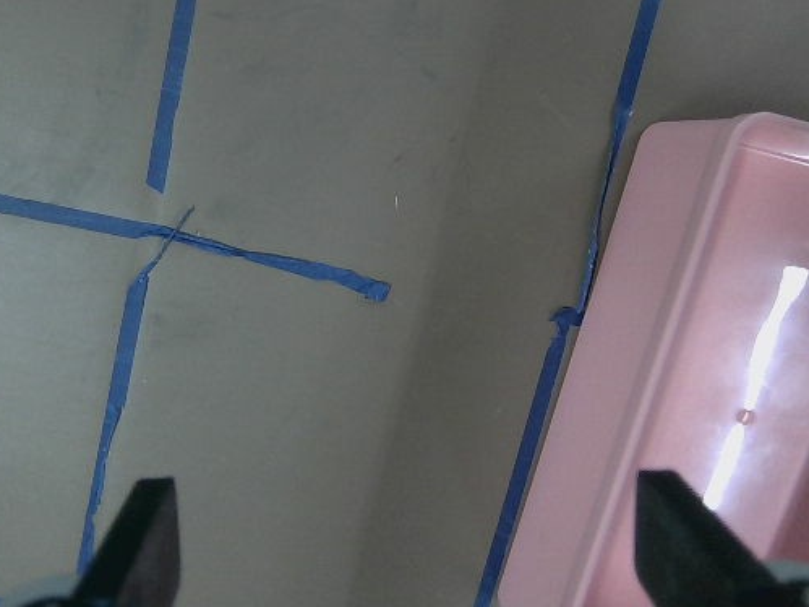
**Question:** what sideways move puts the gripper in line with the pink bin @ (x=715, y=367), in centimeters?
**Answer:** right: 19.9 cm

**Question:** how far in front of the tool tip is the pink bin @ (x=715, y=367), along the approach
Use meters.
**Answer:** 0.271 m

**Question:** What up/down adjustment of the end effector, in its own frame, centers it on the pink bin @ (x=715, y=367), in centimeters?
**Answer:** down: 5.5 cm

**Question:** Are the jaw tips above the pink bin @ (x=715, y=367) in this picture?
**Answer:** no

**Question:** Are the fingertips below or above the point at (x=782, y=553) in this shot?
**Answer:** above

